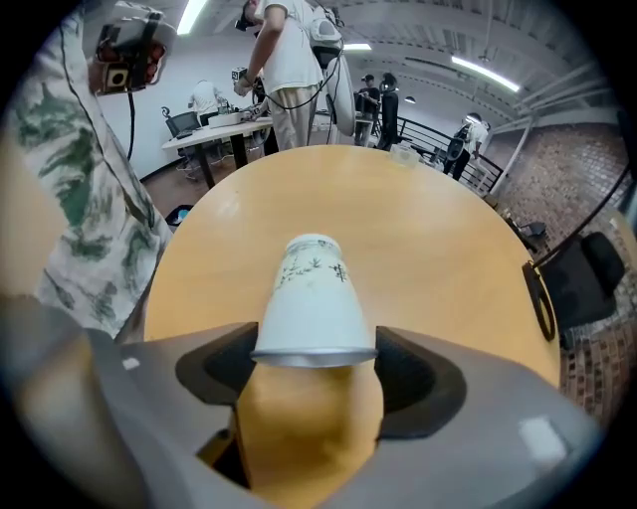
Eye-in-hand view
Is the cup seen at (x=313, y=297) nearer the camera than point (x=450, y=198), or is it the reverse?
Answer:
the cup seen at (x=313, y=297)
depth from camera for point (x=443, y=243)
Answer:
around 20.2 cm
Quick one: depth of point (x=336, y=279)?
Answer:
around 8.8 cm
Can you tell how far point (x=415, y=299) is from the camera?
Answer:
around 13.8 cm
